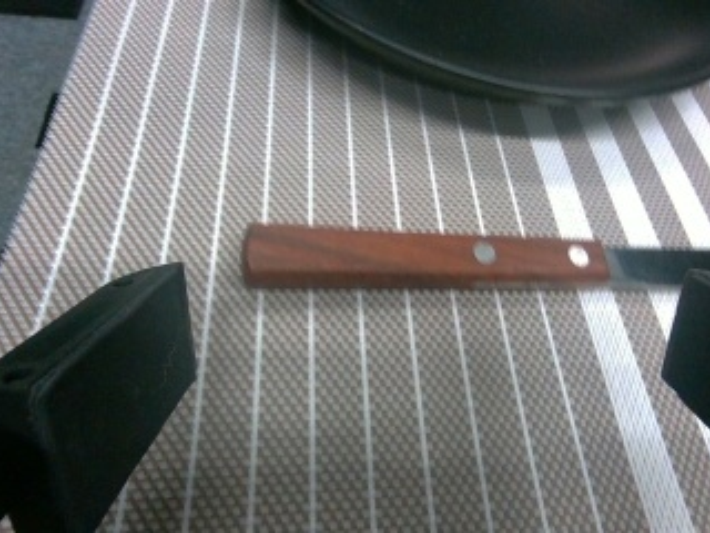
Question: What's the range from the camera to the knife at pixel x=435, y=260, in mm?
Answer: Maybe 125 mm.

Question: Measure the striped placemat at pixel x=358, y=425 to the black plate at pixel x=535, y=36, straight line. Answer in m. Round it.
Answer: Roughly 0.17 m in a straight line.

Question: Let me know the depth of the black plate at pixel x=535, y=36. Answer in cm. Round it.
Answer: About 19 cm from the camera.

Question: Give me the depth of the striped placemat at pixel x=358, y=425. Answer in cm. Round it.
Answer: 11 cm or so.

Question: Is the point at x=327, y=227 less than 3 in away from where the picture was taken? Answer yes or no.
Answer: no

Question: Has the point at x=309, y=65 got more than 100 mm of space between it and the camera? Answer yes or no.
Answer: yes

